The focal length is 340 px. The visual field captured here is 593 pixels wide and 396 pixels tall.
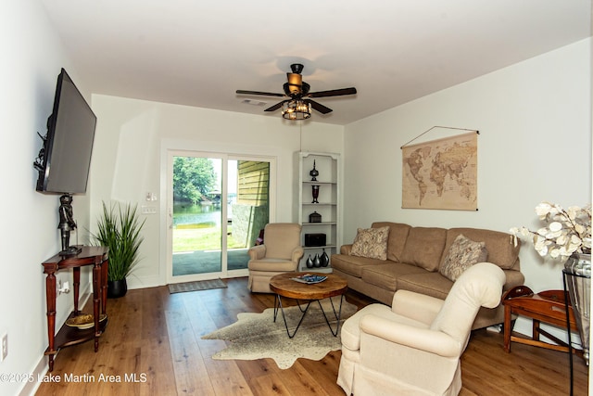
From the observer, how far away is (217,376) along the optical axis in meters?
2.51

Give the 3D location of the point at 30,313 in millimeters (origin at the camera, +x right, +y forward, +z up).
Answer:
(-1781, 2270, -774)

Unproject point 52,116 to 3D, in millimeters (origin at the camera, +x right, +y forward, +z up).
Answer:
(-1575, 2189, 526)

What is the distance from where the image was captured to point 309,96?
3.33 m

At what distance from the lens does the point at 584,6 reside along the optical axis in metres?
2.39

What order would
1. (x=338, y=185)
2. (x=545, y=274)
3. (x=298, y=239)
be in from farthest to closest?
1. (x=338, y=185)
2. (x=298, y=239)
3. (x=545, y=274)

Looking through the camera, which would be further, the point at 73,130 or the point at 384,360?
the point at 73,130

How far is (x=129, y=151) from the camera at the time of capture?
15.8 feet

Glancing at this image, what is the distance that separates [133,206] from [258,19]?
11.0 ft

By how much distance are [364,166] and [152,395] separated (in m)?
4.47

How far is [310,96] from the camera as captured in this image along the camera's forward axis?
3.29 m

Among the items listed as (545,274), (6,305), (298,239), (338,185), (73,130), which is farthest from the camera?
(338,185)

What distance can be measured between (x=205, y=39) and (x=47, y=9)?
112cm

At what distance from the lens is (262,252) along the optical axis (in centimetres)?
489

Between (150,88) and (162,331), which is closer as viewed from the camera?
(162,331)

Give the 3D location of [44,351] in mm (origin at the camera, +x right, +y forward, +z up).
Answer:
(-1873, 2527, -1138)

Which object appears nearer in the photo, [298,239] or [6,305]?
[6,305]

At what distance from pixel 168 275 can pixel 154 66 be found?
301 centimetres

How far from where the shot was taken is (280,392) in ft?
7.59

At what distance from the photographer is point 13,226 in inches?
77.2

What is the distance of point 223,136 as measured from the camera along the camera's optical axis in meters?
5.41

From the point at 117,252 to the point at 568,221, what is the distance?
15.0 feet

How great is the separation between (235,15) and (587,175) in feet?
10.4
